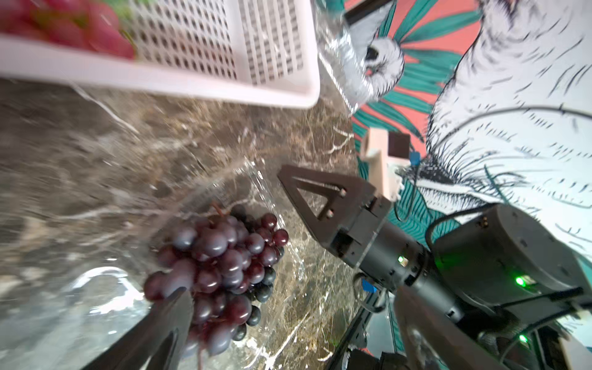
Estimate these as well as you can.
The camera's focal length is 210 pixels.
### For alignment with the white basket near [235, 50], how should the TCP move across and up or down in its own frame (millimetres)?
77 millimetres to the left, 108 millimetres up.

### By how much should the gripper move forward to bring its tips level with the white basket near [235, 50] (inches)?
10.7 inches.

